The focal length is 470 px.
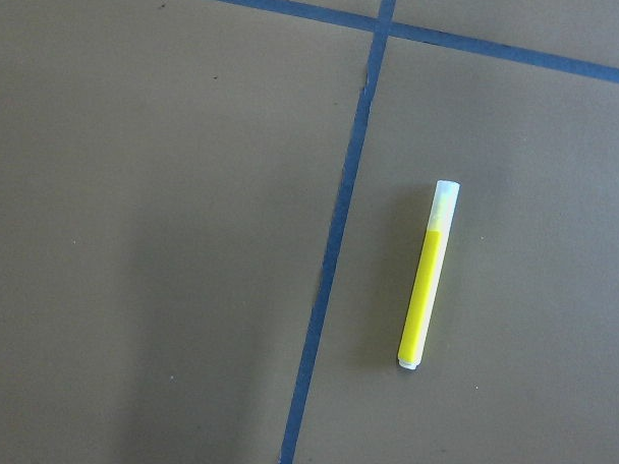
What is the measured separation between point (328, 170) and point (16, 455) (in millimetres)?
310

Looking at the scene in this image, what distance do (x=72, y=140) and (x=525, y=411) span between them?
380 mm

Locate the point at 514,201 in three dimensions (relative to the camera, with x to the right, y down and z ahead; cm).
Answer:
(14.6, -2.1, 33.2)

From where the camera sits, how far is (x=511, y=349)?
33.2cm

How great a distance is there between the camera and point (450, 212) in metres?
0.32

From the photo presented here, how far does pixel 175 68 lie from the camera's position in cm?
34.4

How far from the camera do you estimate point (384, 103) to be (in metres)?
0.34

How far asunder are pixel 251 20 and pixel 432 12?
12.9 cm

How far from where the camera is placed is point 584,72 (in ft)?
1.08

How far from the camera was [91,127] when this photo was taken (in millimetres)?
346

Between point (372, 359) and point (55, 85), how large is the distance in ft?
1.00

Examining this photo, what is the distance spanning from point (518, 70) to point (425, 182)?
103 mm

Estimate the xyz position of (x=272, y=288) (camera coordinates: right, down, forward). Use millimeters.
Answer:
(-27, 41, 340)

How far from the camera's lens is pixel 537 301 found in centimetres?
33.1

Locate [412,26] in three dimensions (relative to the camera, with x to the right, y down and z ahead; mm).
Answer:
(74, -147, 336)

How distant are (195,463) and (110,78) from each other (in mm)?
287

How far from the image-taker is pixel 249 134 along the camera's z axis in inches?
13.43

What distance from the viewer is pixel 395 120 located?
0.34 meters
